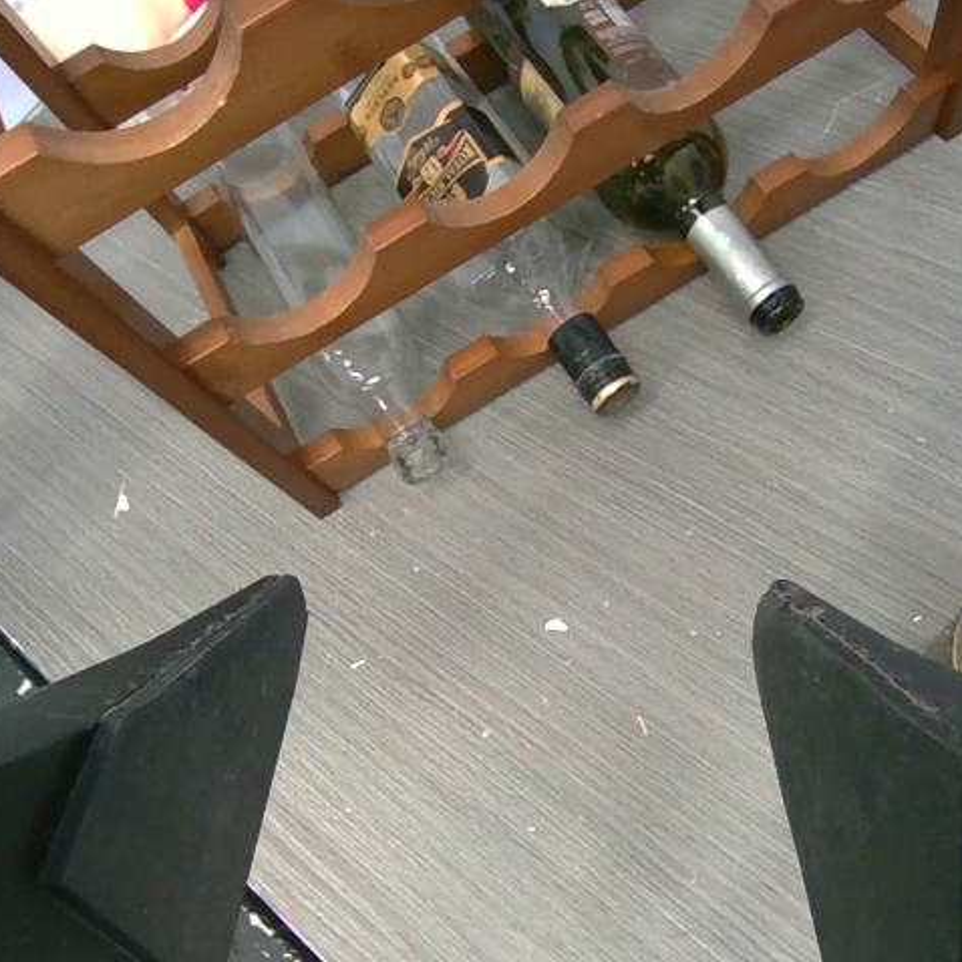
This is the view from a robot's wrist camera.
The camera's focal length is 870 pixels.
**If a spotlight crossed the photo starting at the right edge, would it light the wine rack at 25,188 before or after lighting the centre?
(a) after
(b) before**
a

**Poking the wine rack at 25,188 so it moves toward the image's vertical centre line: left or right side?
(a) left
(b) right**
a

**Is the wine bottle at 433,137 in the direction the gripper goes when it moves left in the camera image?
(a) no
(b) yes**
b

